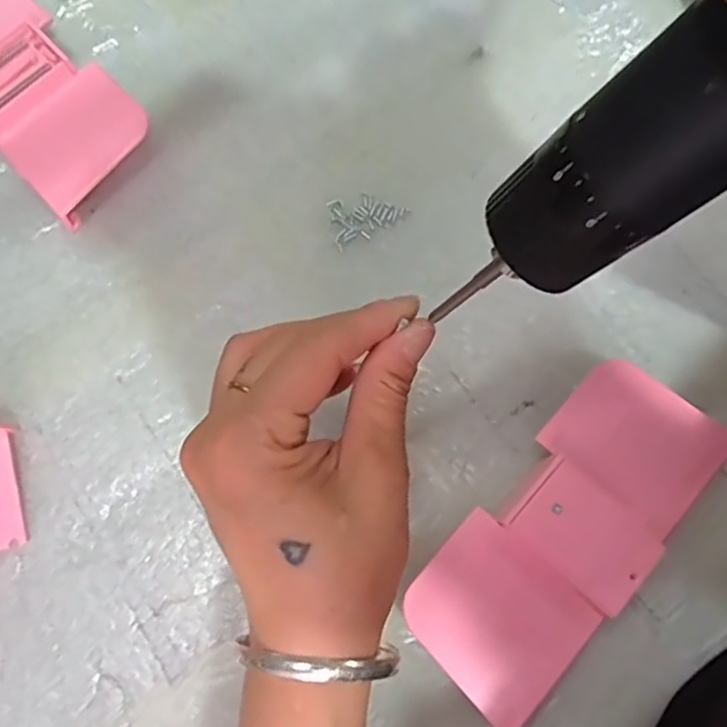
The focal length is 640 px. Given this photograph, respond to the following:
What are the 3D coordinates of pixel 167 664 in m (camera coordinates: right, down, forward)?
(-0.088, 0.136, 0.286)

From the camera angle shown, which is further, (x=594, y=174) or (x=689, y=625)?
(x=689, y=625)

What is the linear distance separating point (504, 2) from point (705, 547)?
1.086 feet

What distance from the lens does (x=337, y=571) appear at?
0.603ft

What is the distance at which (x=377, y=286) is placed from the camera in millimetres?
339

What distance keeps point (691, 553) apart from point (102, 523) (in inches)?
11.02

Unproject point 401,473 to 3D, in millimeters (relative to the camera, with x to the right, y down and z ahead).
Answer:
(12, 35, 201)

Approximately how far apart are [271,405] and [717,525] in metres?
0.24

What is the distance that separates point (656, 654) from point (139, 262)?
1.049 ft

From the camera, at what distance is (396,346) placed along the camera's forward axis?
21.3 centimetres

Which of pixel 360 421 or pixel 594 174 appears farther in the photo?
pixel 360 421

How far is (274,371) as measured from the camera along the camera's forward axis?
0.19m

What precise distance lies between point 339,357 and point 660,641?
0.21 meters

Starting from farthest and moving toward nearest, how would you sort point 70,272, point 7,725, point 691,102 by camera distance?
1. point 70,272
2. point 7,725
3. point 691,102

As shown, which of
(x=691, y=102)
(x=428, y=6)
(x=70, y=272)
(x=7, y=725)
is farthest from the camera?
(x=428, y=6)

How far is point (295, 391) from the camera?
0.623 feet

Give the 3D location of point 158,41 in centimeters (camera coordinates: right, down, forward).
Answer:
(-12.4, -19.5, 39.7)

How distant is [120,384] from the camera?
329 millimetres

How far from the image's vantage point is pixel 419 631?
0.875 ft

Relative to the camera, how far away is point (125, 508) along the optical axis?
1.011 feet

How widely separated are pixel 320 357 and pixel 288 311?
146 millimetres

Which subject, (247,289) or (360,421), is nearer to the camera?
(360,421)

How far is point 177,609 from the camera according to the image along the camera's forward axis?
29.3 cm
